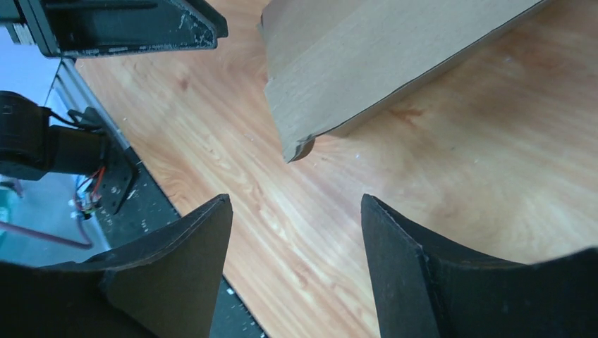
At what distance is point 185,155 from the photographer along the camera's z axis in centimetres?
33.6

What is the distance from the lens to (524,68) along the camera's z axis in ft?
0.554

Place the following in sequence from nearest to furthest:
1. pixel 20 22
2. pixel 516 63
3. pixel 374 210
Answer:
pixel 374 210 < pixel 20 22 < pixel 516 63

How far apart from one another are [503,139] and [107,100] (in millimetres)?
510

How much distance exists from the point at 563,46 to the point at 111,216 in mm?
477

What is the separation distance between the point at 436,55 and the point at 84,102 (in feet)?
1.886

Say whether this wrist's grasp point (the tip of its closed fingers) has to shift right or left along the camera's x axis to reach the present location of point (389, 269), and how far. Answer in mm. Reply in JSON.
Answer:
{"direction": "right", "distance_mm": 38}

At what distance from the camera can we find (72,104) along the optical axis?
0.536m

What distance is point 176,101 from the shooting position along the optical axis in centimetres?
35.8

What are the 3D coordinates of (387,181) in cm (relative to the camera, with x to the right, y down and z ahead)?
(6.2, 0.9, 20.5)

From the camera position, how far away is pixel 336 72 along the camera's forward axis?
0.141 m

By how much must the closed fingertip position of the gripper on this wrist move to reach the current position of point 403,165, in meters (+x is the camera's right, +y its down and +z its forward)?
(0.077, -0.019, 0.051)

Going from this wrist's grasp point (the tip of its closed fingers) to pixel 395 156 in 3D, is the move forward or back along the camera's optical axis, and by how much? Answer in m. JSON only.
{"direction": "forward", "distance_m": 0.055}

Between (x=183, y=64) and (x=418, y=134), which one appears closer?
(x=418, y=134)

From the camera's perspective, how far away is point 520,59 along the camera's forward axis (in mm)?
171

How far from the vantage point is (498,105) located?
0.174 metres

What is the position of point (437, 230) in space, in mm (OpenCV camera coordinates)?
(87, 39, 184)

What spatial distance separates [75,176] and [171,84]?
26.3 cm

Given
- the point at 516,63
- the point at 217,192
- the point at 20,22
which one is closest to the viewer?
the point at 20,22

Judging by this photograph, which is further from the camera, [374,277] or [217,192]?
[217,192]

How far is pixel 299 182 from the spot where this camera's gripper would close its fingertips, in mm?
96

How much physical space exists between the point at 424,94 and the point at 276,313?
0.651ft

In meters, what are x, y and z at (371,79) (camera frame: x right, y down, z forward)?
(0.032, -0.038, 0.129)

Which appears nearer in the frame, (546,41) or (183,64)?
(546,41)

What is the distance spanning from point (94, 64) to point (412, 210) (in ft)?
1.831

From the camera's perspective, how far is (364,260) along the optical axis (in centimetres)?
20.7

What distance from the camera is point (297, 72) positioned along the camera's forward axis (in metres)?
0.156
